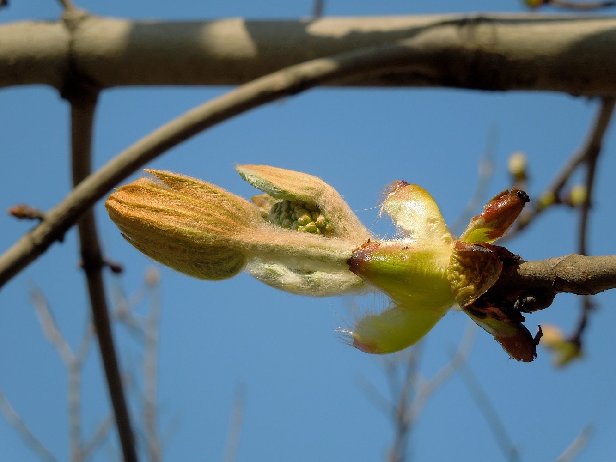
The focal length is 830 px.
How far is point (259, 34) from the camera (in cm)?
18.7
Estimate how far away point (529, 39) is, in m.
0.176
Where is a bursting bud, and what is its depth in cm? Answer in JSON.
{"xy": [330, 248], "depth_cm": 13.2}
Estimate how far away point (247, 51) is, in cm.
18.7
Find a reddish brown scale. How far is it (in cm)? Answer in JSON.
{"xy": [503, 211], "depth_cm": 12.9}
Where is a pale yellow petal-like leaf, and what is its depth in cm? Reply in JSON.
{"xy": [416, 213], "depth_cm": 13.7}
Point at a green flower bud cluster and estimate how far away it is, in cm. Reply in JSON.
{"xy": [299, 217], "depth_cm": 13.9}
